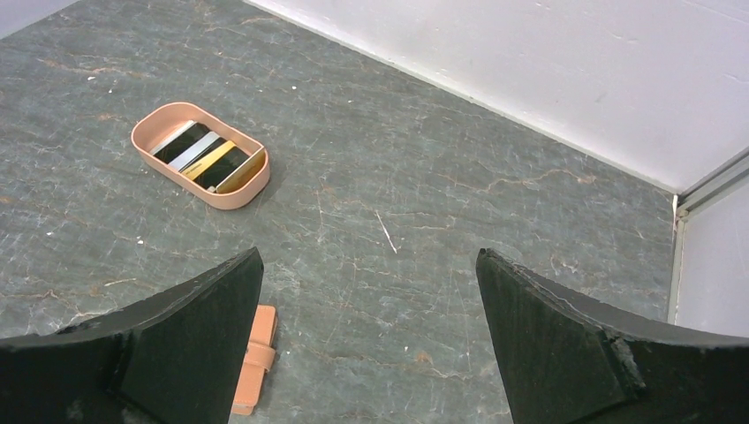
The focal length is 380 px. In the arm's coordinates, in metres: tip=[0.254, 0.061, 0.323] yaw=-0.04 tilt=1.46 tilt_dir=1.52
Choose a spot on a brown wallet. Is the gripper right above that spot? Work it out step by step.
Brown wallet: at (261, 353)
Where the gripper would land: (341, 385)
Offset right in the image ≈ -0.086 m
Offset up in the image ≈ 0.027 m
Image right, in the arm's axes = (cos(yaw), sin(yaw)) = (cos(-0.04), sin(-0.04)) = (0.999, -0.040)
Image up, in the arm's axes = (-sin(yaw), cos(yaw)) = (0.040, 0.999)
Move = offset right × image right + offset up × image up = -0.086 × (0.999, -0.040) + 0.027 × (0.040, 0.999) = (-0.085, 0.030) m
New position = tip + move = (0.254, 0.061) + (-0.085, 0.030) = (0.169, 0.091) m
Distance to move = √((-0.085)² + 0.030²) = 0.090 m
Lined up (within 0.02 m)? 0.090 ≥ 0.02, so no
